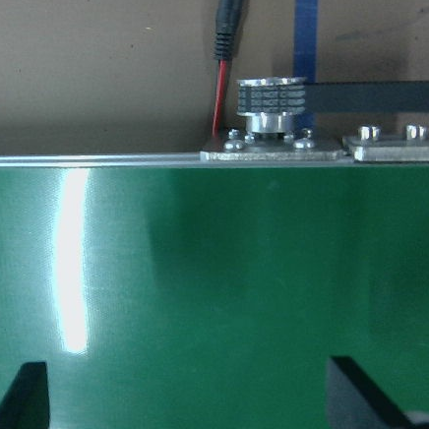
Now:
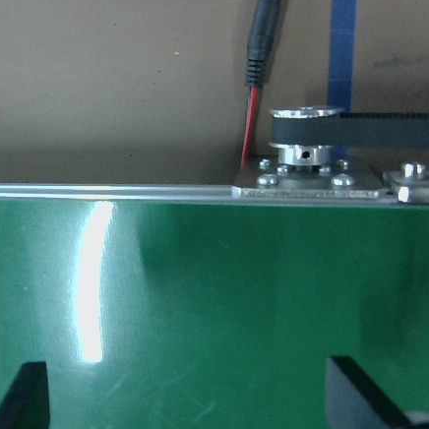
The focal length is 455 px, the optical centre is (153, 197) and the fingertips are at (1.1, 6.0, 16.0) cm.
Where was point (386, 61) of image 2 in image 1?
[347, 34]
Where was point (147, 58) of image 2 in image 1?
[119, 33]
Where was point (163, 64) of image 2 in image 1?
[136, 39]
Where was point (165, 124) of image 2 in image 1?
[138, 98]
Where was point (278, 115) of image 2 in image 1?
[245, 84]
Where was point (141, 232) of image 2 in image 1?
[116, 200]
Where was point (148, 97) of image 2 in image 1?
[121, 72]
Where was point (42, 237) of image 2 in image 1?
[21, 210]
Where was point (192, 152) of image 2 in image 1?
[164, 125]
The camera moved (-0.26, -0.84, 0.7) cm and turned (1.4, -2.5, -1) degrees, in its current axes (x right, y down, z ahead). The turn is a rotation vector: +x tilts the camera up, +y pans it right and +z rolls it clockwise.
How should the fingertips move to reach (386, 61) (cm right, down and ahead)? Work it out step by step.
Match in image 1: (347, 34)
Lens distortion: small
With the camera's turn undone = (347, 34) rotated by (-1.4, 2.5, 1) degrees = (372, 47)
Shift in x = 372 − 386 = -14 px
Pixels from centre = 372 − 153 = 219 px
Depth = (focal length × move right − pixels from centre × move ahead) ÷ shift = (455 × (-0.26) − 219 × 0.7) ÷ (-14) = (-118.3 − 153.3) ÷ (-14) = -271.6 ÷ (-14) = 19.4 cm
Right of the camera = (x − centre x) × depth ÷ focal length = (386 − 153) × 19.4 ÷ 455 = 9.9 cm
Down from the camera = (y − centre y) × depth ÷ focal length = (61 − 197) × 19.4 ÷ 455 = -5.8 cm
From the fingertips = (right, down, depth) − fingertips = (9.9, -5.8, 19.4) − (1.1, 6.0, 16.0) = (8.8, -11.8, 3.4) cm
If I closed now, would that point be between the fingertips? no
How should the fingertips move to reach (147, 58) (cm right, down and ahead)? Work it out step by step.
Match in image 1: (119, 33)
Lens distortion: small
With the camera's turn undone = (119, 33) rotated by (-1.4, 2.5, 1) degrees = (142, 45)
Shift in y = 45 − 58 = -13 px
Pixels from centre = 45 − 197 = -152 px
Depth = (focal length × move down − pixels from centre × move ahead) ÷ shift = (455 × (-0.84) − (-152) × 0.7) ÷ (-13) = (-382.2 − (-106.4)) ÷ (-13) = -275.8 ÷ (-13) = 21.2 cm
Right of the camera = (x − centre x) × depth ÷ focal length = (147 − 153) × 21.2 ÷ 455 = -0.3 cm
Down from the camera = (y − centre y) × depth ÷ focal length = (58 − 197) × 21.2 ÷ 455 = -6.5 cm
From the fingertips = (right, down, depth) − fingertips = (-0.3, -6.5, 21.2) − (1.1, 6.0, 16.0) = (-1.4, -12.5, 5.2) cm
If I closed now, would that point be between the fingertips? no
